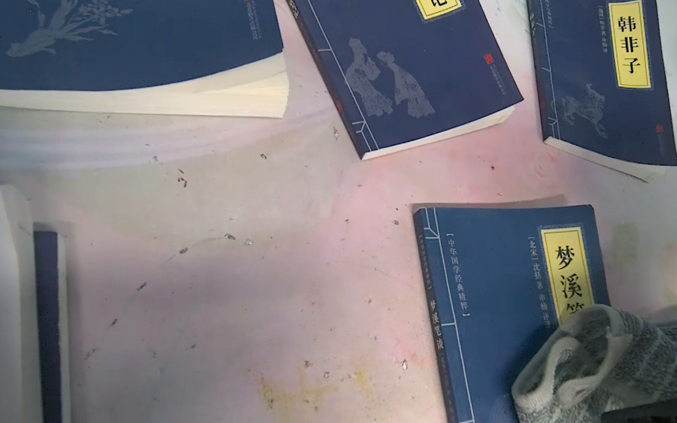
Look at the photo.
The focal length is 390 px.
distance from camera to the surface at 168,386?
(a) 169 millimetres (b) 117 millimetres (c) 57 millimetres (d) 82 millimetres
a
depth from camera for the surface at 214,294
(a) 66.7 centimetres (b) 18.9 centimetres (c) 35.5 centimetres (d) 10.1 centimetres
b
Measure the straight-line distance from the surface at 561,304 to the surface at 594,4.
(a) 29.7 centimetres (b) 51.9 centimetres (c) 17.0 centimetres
a
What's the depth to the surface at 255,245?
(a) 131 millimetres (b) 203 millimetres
b
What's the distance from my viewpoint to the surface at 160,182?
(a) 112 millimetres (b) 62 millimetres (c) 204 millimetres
c
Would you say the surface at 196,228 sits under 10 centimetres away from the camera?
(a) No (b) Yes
a
